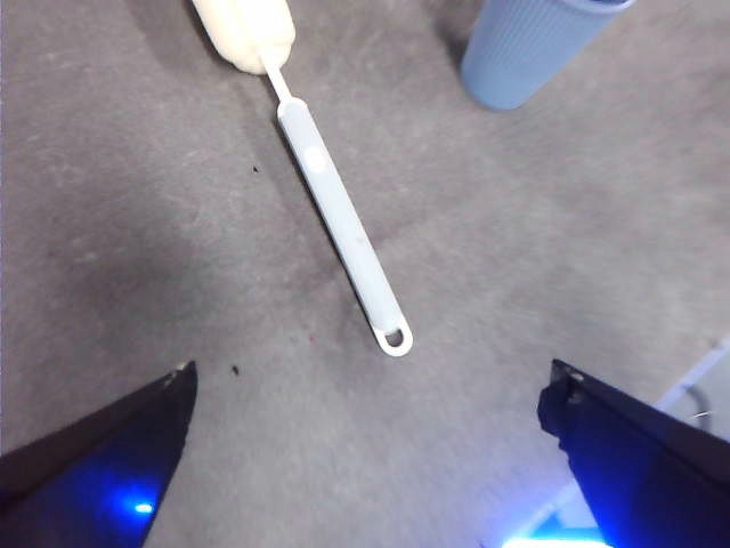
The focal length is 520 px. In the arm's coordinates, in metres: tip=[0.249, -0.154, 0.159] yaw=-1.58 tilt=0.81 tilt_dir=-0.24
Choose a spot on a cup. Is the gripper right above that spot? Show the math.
Cup: pixel (530, 51)
Where the gripper would land: (306, 444)
Gap right in the picture ≈ 0.119 m
Gap up in the picture ≈ 0.227 m
Picture right, in the arm's axes = (cos(yaw), sin(yaw)) = (cos(-1.58), sin(-1.58)) = (-0.009, -1.000)
Picture up, in the arm's axes = (-sin(yaw), cos(yaw)) = (1.000, -0.009)
Move = gap right × picture right + gap up × picture up = 0.119 × (-0.009, -1.000) + 0.227 × (1.000, -0.009) = (0.226, -0.121) m
New position = tip + move = (0.249, -0.154) + (0.226, -0.121) = (0.475, -0.275) m
Distance to move = √(0.226² + (-0.121)²) = 0.256 m
Lined up (within 0.02 m)? 0.256 ≥ 0.02, so no
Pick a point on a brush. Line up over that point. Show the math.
Brush: pixel (343, 223)
Where the gripper would land: (306, 444)
Gap right in the picture ≈ 0.013 m
Gap up in the picture ≈ 0.121 m
Picture right, in the arm's axes = (cos(yaw), sin(yaw)) = (cos(-1.58), sin(-1.58)) = (-0.009, -1.000)
Picture up, in the arm's axes = (-sin(yaw), cos(yaw)) = (1.000, -0.009)
Move = gap right × picture right + gap up × picture up = 0.013 × (-0.009, -1.000) + 0.121 × (1.000, -0.009) = (0.121, -0.014) m
New position = tip + move = (0.249, -0.154) + (0.121, -0.014) = (0.370, -0.168) m
Distance to move = √(0.121² + (-0.014)²) = 0.122 m
Already lined up (within 0.02 m)? 0.122 ≥ 0.02, so no
